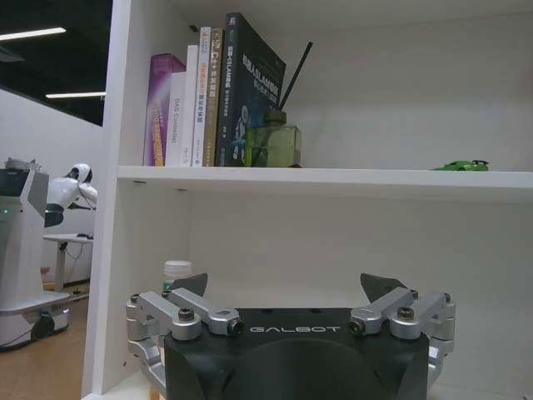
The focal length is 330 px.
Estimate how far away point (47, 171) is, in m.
3.781
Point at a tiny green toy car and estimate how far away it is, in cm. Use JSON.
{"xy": [476, 164], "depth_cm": 41.8}
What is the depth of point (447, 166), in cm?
44.4
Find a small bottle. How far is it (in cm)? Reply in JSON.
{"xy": [272, 143], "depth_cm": 55.9}
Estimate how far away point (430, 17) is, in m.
0.605
